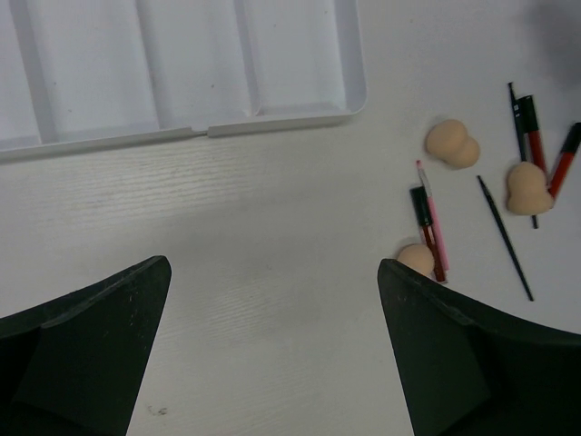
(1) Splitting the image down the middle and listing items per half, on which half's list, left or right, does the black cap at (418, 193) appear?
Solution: right
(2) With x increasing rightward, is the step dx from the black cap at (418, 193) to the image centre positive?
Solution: no
